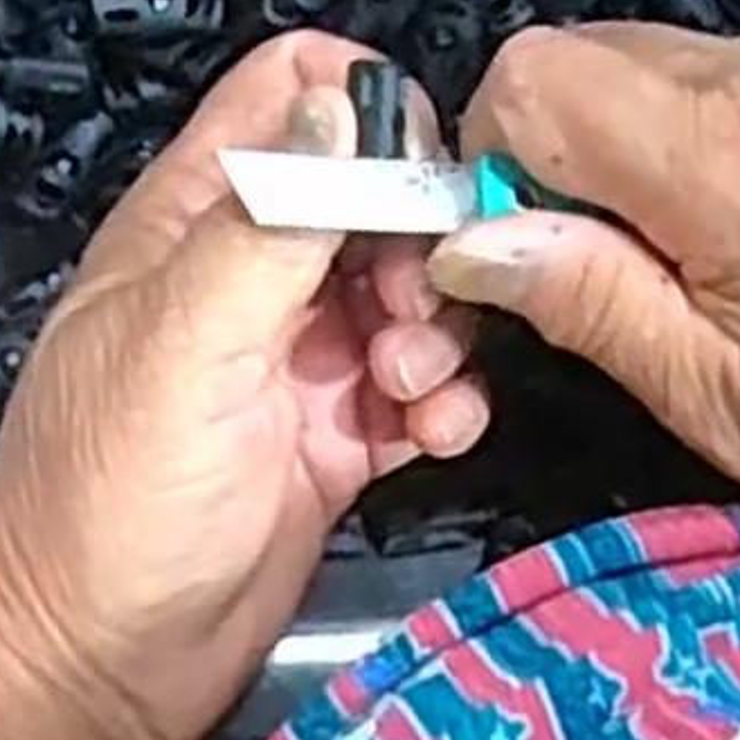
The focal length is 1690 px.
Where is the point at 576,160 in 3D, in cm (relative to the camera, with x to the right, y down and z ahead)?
(3.4, -3.5, 28.0)

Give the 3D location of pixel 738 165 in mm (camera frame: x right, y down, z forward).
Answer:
(59, -33, 272)

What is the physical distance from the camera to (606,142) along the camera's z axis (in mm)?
277

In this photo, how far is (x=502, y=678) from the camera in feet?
0.904

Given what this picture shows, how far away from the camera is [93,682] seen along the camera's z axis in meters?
0.283

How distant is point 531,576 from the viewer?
0.960ft

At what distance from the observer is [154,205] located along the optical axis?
0.995ft

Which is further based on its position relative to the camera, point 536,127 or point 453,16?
point 453,16

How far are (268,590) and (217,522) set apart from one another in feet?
0.136

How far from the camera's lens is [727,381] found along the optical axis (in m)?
0.282

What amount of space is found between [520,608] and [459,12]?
0.128m

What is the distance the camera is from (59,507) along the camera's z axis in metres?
0.275

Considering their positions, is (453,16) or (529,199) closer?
(529,199)

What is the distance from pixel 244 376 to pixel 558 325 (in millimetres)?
54

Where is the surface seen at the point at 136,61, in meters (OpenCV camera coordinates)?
(-0.050, -0.066, 0.356)

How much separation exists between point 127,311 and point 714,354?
9.7cm

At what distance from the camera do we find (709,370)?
28.2 centimetres

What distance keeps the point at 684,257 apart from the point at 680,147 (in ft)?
0.061

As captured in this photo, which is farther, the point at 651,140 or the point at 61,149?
the point at 61,149

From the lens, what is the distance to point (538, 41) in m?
0.285
